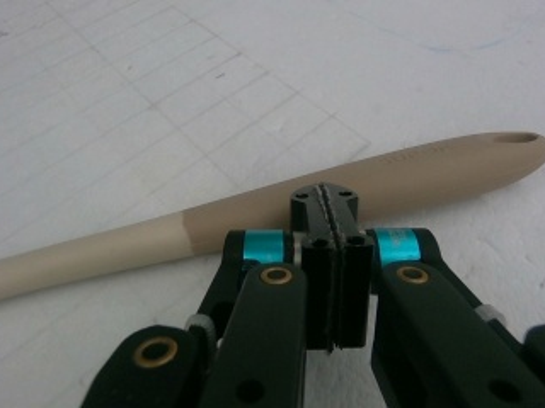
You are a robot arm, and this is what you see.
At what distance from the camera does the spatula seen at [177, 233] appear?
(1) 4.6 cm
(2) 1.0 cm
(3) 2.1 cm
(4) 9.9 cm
(4) 9.9 cm

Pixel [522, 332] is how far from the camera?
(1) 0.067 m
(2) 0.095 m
(2) 0.095 m

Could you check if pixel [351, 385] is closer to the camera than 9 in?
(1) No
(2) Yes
(2) Yes

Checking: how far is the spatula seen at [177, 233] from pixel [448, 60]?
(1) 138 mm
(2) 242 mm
(1) 138 mm

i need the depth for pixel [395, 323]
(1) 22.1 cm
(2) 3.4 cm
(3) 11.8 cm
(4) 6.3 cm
(4) 6.3 cm

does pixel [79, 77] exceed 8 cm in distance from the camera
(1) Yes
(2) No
(1) Yes

